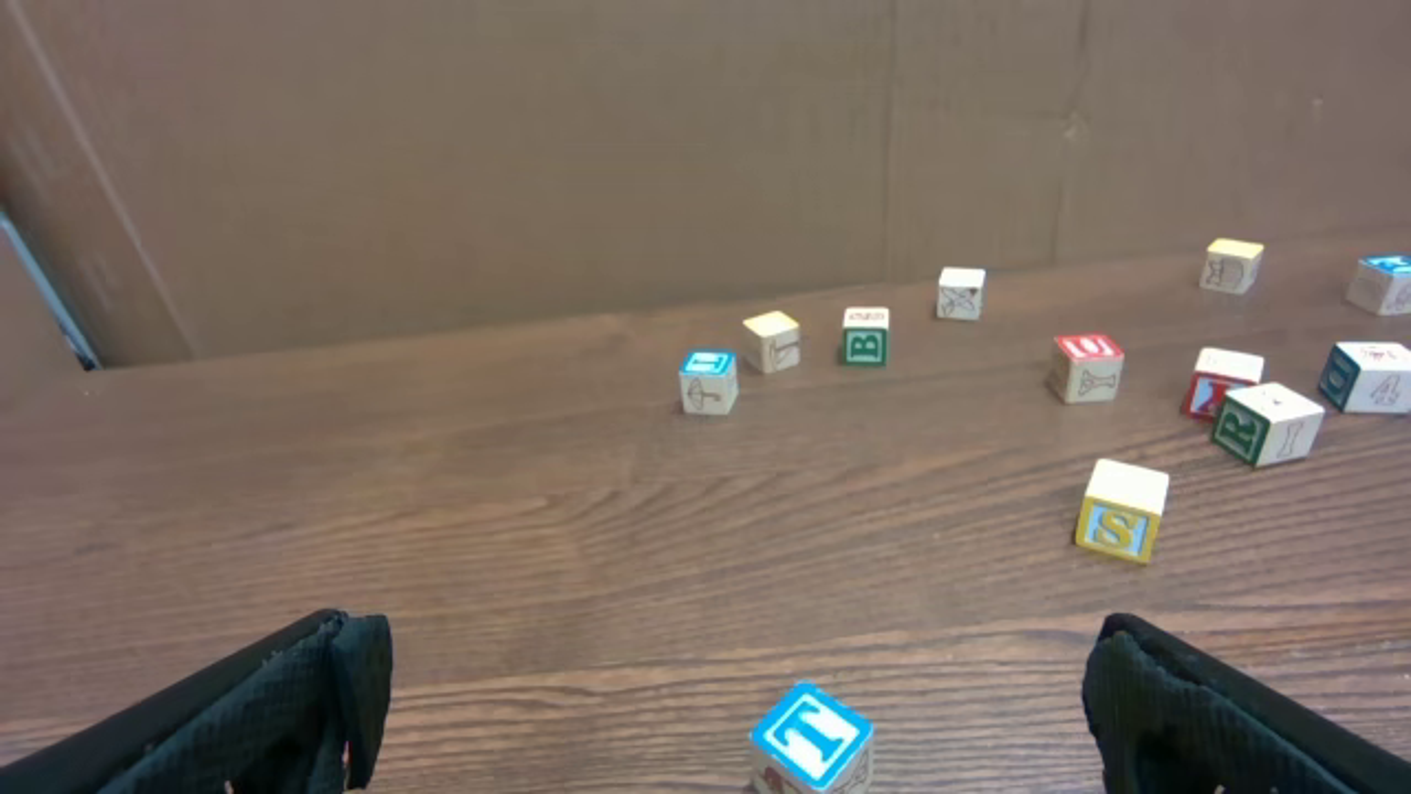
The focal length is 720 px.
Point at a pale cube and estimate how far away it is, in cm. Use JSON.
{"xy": [1125, 499], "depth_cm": 31.1}
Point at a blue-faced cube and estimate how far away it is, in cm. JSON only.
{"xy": [810, 737], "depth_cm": 22.8}
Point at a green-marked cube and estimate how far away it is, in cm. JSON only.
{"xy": [865, 318], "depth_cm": 49.4}
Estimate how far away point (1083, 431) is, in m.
0.408
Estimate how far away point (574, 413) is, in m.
0.485
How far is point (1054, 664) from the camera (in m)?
0.279
